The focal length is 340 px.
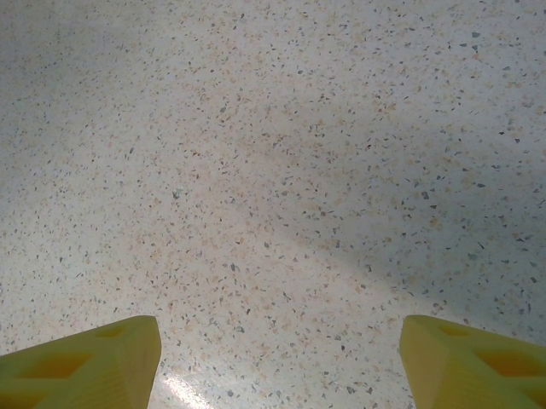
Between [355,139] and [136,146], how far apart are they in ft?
0.570

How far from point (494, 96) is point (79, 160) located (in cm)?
31.3

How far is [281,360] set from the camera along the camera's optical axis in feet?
0.623

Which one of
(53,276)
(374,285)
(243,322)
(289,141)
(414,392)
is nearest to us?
(414,392)

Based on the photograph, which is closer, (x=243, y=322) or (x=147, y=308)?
(x=243, y=322)

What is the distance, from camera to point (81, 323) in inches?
9.64

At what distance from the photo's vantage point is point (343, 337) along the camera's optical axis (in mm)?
181

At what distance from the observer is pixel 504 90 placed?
18.6 cm

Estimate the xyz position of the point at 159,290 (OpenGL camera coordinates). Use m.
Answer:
(-0.079, -0.057, -0.229)

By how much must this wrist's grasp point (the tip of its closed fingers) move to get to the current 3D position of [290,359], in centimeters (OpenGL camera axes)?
(0.8, -5.1, -9.5)

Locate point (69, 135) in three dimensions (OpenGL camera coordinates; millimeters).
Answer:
(-187, 67, -303)

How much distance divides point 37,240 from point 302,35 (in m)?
0.274

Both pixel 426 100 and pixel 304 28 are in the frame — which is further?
pixel 304 28

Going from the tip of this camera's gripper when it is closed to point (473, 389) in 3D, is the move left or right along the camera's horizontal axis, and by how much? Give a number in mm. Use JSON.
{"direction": "right", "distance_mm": 35}

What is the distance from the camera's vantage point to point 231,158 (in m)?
0.236

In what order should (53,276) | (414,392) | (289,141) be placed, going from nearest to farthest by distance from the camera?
(414,392) → (289,141) → (53,276)

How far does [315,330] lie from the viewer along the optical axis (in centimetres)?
18.7

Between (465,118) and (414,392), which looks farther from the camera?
(465,118)

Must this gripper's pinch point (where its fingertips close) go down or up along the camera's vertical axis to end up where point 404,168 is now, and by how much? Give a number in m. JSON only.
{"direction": "up", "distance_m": 0.057}

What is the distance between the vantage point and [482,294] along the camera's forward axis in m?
0.164

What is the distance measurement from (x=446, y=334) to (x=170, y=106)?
0.255 metres

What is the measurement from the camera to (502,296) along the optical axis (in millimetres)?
161

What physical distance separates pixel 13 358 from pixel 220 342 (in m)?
0.148

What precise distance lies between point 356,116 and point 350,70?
3.5 centimetres

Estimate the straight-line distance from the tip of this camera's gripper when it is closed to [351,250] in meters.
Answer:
0.108

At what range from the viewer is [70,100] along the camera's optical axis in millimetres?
315

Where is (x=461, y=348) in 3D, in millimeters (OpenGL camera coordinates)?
(39, -30, -69)
